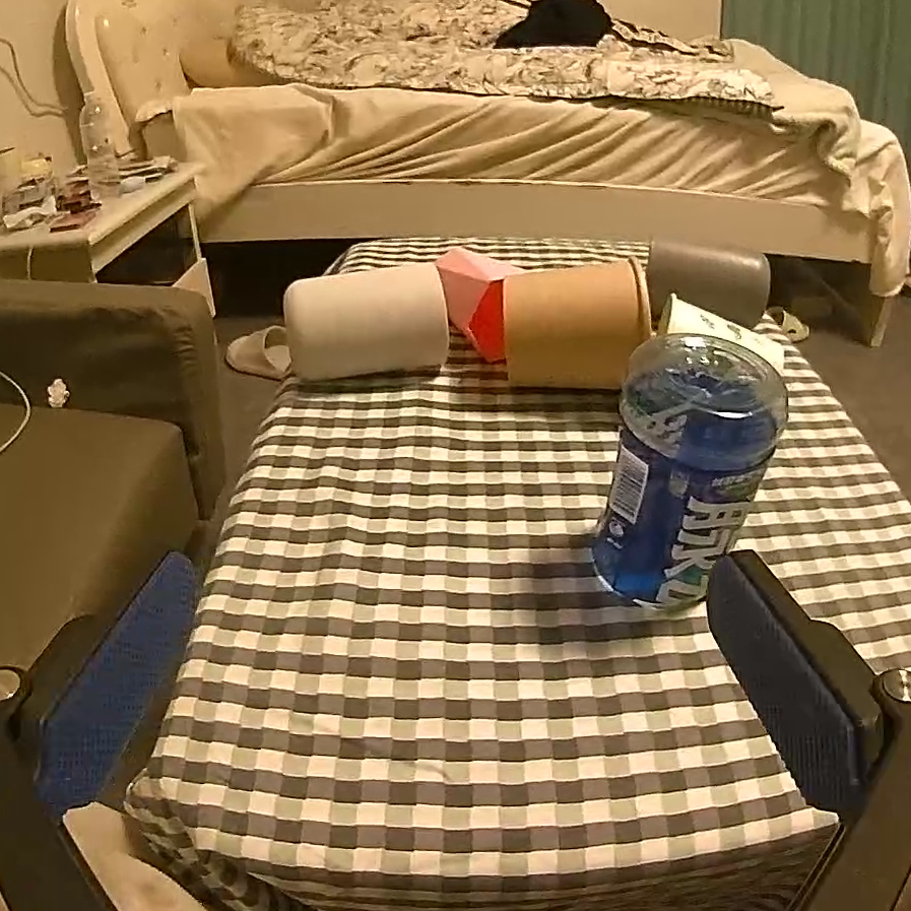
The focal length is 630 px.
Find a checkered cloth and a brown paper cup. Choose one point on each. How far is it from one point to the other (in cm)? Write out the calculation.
Checkered cloth: at (424, 740), depth ≈ 20.9 cm
Brown paper cup: at (576, 324), depth ≈ 36.3 cm
Offset in the image plane ≈ 18.9 cm
Depth offset = 36.3 - 20.9 = 15.4 cm
Total distance = √(offset in the image plane² + depth offset²) = √(18.9² + 15.4²) = 24.4 cm
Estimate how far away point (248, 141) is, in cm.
132.2
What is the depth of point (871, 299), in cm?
145.3
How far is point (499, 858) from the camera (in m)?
0.167
